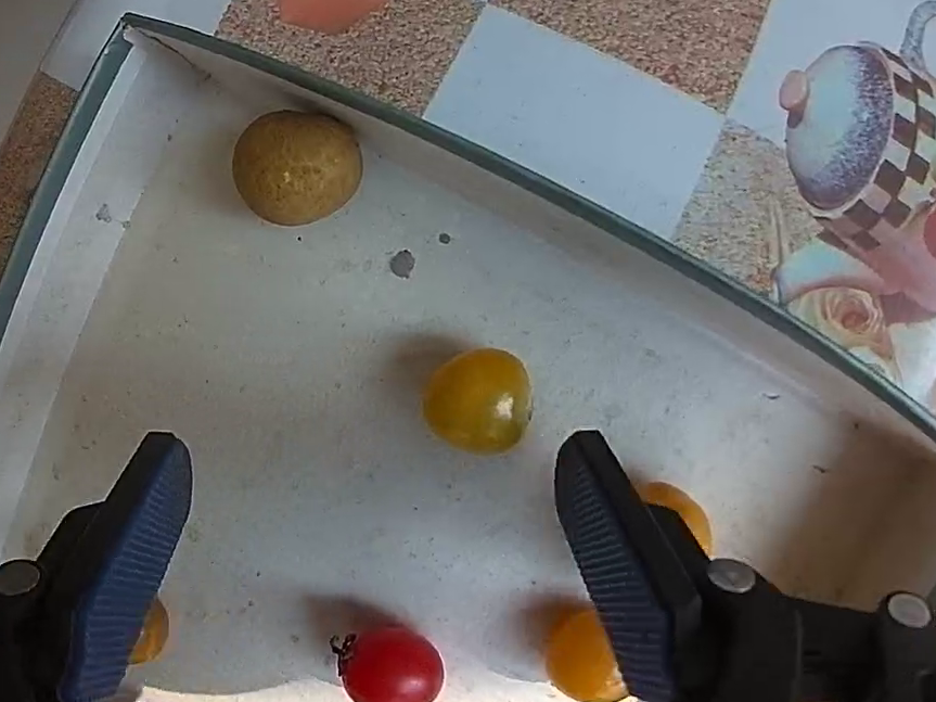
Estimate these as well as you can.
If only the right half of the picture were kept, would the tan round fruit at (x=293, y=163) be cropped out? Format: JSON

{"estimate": "yes"}

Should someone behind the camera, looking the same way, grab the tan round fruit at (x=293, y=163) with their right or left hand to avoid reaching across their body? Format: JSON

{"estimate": "left"}

